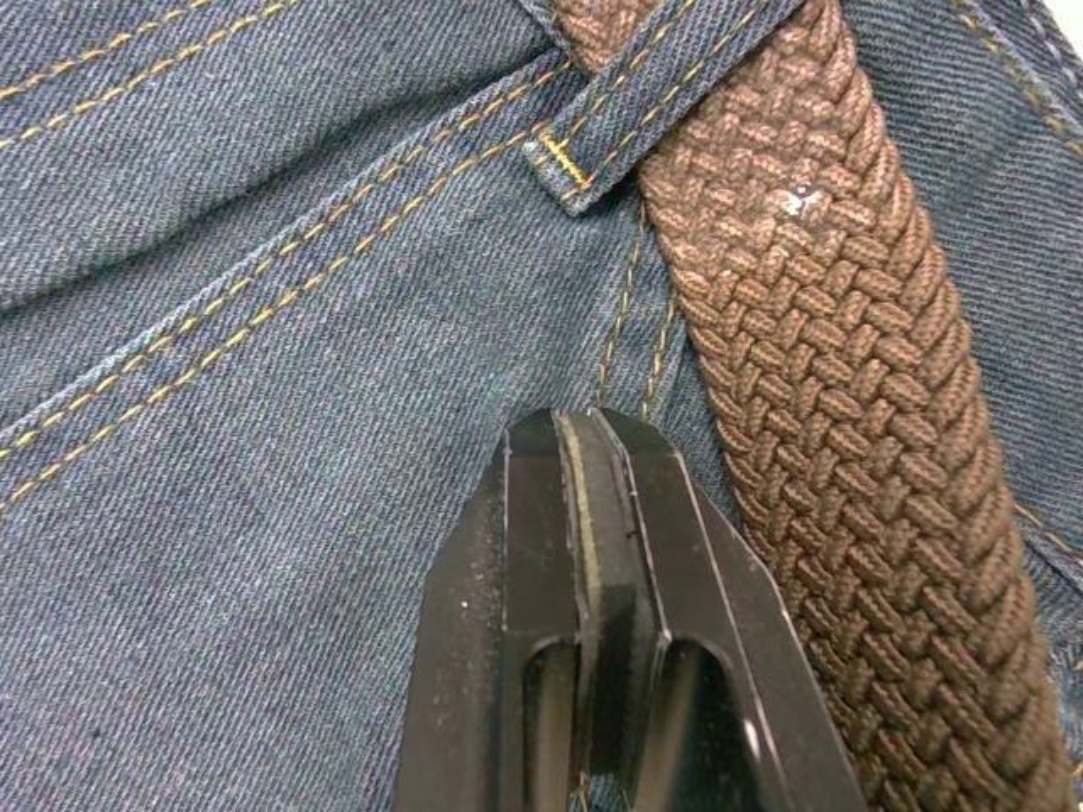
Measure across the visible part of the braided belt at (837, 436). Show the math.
True span ≈ 3.1 cm
Opposite edges: (729, 470), (981, 393)
Apparent span = sqrt((981 - 729)^2 + (470 - 393)^2) = 264 px
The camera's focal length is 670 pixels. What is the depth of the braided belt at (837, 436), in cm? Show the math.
Distance from the camera = focal length * true span / apparent span = 670 * 3.1 / 264 = 7.9 cm
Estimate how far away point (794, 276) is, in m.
0.084
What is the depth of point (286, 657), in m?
0.092
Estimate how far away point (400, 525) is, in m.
0.096
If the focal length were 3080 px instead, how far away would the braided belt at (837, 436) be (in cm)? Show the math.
Distance from the camera = focal length * true span / apparent span = 3080 * 3.1 / 264 = 36.2 cm
